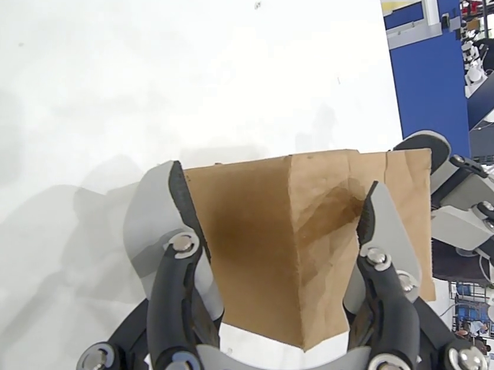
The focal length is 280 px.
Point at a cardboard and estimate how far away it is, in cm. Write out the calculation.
Position in the image: (270, 236)
Edge pixels: (305, 153), (330, 337)
Size in pixels = √((330 − 305)² + (337 − 153)²) = 186 px
Real size ≈ 8.1 cm
Depth = focal length × real size / size in pixels = 280 × 8.1 / 186 = 12.2 cm
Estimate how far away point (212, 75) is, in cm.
18.6
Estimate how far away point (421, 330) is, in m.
0.08
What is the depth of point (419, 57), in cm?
97.3
